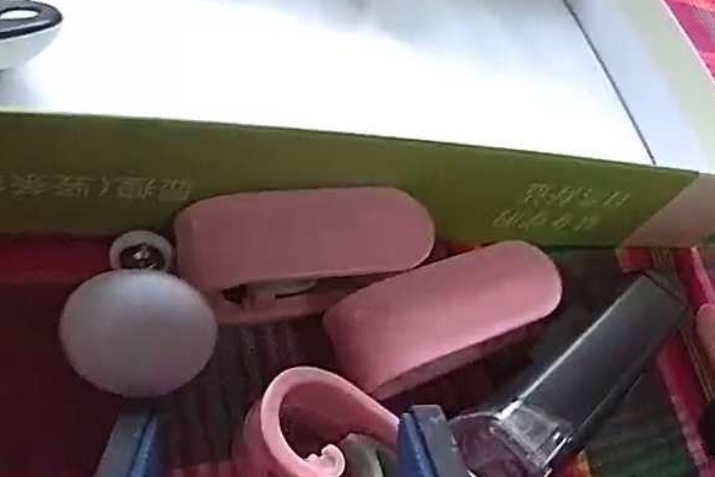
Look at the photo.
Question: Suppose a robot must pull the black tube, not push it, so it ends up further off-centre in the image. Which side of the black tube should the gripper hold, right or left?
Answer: right

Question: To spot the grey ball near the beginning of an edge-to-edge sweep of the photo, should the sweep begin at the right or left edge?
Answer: left

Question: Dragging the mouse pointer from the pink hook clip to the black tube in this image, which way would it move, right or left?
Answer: right

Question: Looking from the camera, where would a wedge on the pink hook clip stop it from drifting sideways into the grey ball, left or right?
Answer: left

